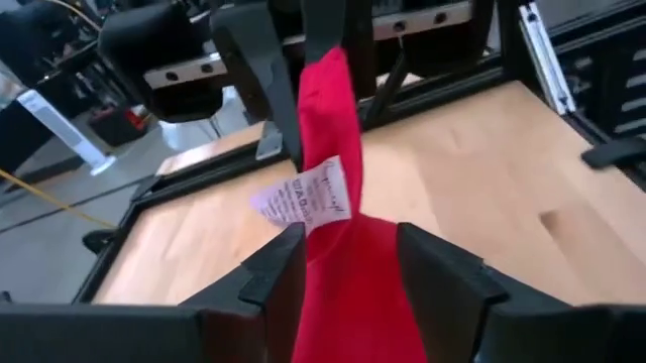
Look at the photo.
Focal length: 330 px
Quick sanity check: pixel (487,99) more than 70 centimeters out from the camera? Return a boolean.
False
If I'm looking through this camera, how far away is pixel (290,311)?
Approximately 8 centimeters.
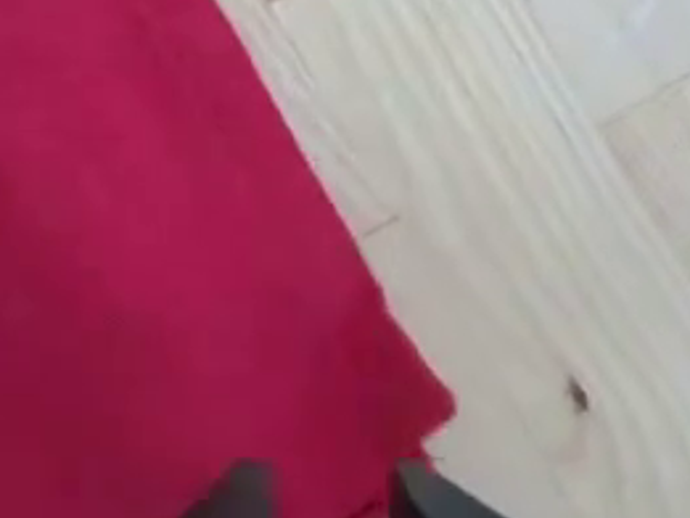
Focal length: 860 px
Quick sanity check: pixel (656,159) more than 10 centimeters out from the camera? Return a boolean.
True
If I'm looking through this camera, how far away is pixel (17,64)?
Approximately 14 centimeters.
